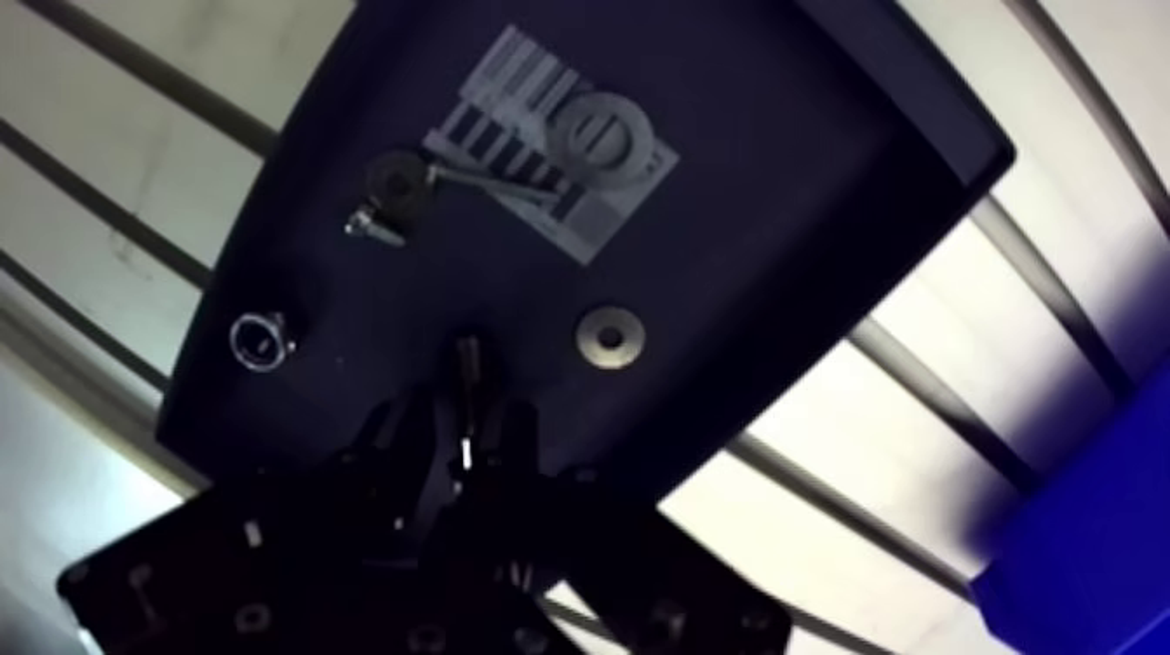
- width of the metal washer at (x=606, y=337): 2 cm
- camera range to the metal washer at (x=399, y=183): 16 cm
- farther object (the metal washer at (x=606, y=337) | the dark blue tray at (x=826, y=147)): the metal washer
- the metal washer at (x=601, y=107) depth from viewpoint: 14 cm
